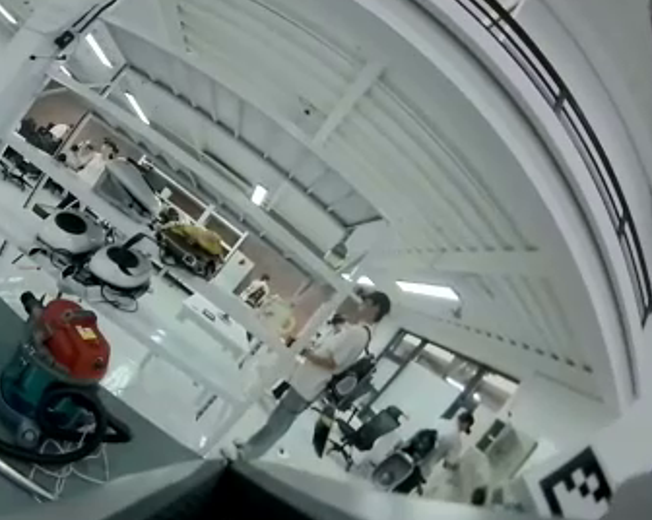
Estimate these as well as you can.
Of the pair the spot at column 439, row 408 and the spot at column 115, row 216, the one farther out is the spot at column 439, row 408.
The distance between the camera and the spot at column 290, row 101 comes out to 3.15 m.
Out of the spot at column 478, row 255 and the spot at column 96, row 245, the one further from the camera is the spot at column 478, row 255.
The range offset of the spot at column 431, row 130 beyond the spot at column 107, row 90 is 0.79 m.
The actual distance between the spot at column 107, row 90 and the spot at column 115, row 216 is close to 1.26 m.
